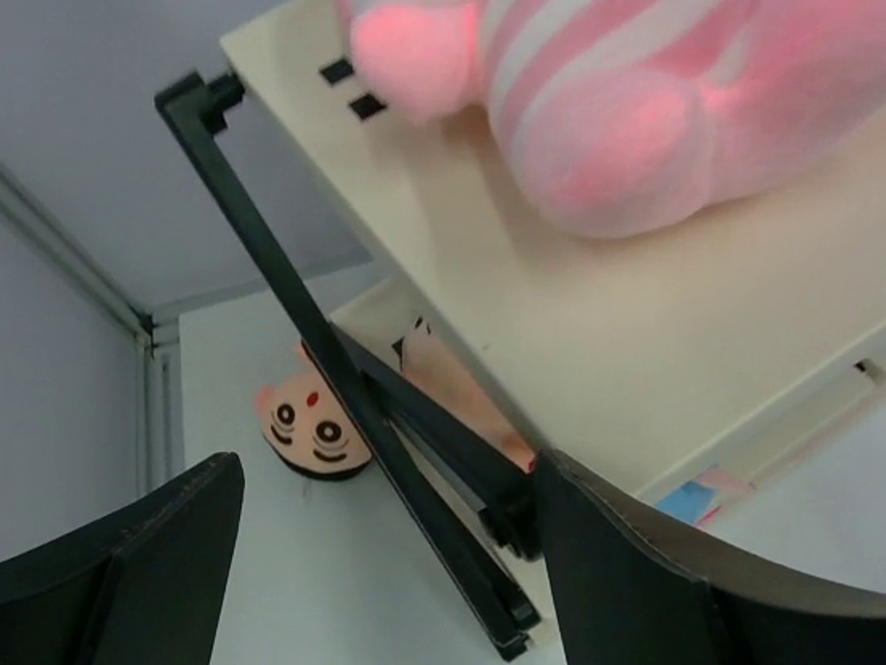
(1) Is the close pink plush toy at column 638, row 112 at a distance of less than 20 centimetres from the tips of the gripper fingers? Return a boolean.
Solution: true
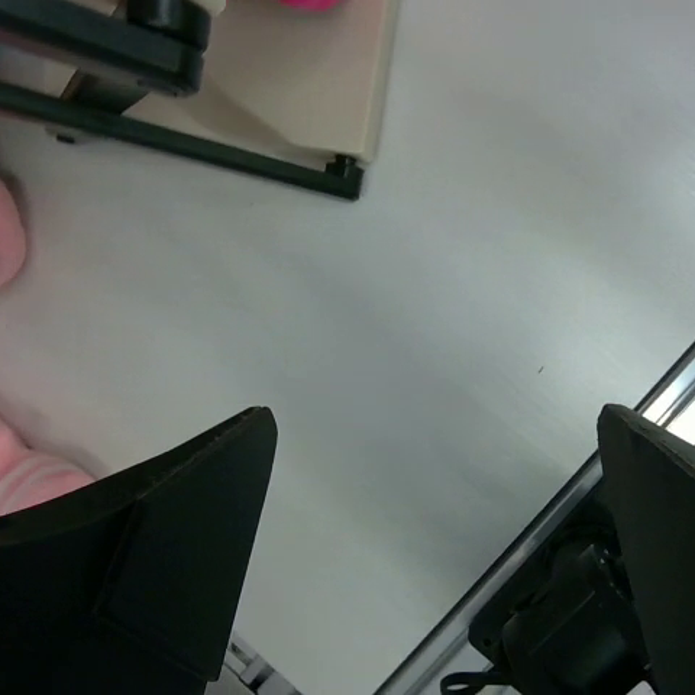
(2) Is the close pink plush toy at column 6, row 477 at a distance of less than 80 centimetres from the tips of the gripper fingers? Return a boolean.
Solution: true
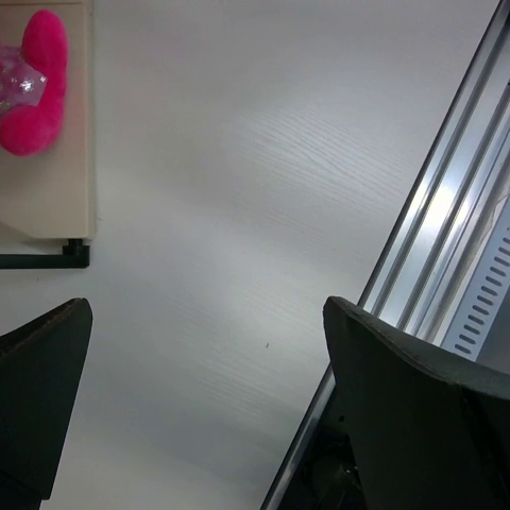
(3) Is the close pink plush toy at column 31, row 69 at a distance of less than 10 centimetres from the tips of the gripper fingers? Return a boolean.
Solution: false
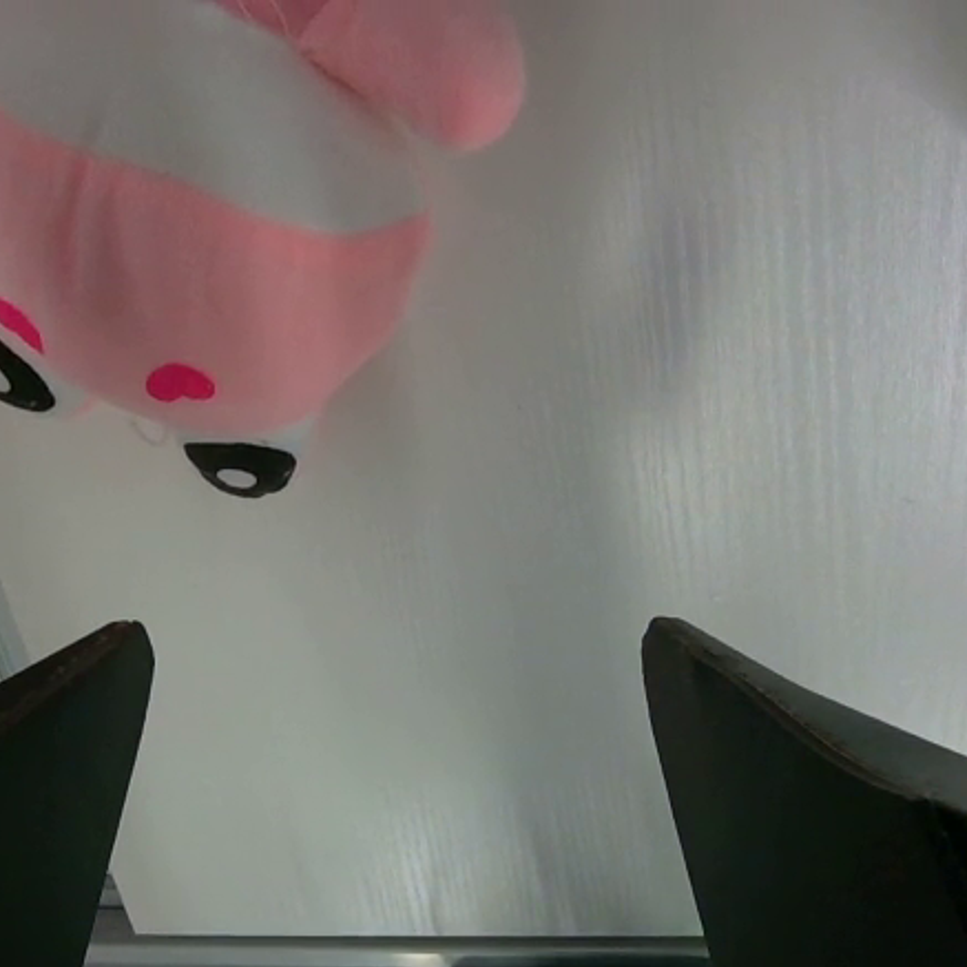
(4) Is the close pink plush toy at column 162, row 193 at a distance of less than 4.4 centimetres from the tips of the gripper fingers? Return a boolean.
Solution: false
